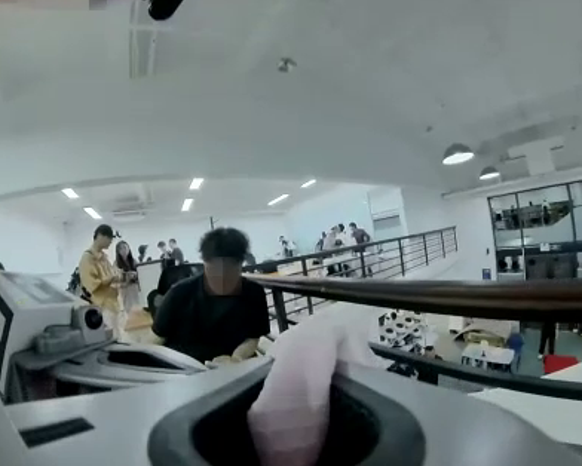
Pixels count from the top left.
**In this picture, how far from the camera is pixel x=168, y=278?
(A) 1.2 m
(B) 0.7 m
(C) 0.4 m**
(A) 1.2 m

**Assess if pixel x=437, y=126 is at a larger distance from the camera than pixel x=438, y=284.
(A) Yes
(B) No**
(A) Yes

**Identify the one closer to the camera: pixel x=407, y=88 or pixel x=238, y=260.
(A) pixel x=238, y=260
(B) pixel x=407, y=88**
(A) pixel x=238, y=260

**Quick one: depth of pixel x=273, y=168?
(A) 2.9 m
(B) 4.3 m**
(A) 2.9 m

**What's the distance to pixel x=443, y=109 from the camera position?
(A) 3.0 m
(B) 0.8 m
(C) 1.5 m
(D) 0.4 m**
(A) 3.0 m

